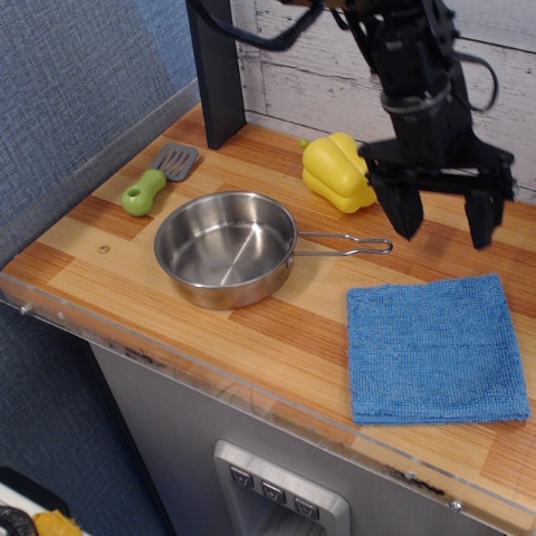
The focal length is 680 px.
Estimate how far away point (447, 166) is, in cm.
39.8
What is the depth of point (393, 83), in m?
0.369
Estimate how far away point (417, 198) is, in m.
0.463
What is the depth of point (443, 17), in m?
0.356
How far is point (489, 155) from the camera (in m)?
0.393
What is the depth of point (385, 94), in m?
0.377
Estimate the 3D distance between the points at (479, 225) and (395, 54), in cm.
11.9
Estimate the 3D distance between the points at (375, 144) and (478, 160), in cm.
7.3
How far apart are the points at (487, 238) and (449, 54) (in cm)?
11.6
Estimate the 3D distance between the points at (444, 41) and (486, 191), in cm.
8.8
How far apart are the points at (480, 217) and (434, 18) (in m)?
0.123
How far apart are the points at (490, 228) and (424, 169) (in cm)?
5.6
